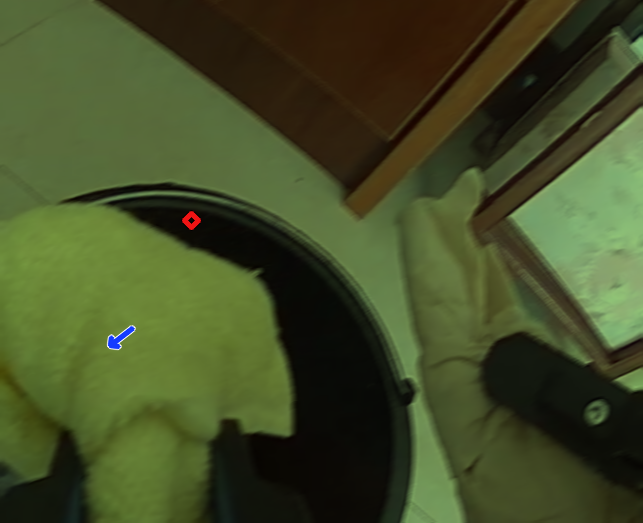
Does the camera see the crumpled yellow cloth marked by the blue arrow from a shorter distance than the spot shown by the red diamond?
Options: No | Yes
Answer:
Yes
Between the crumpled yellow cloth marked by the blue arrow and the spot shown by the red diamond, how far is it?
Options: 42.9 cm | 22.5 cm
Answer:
22.5 cm
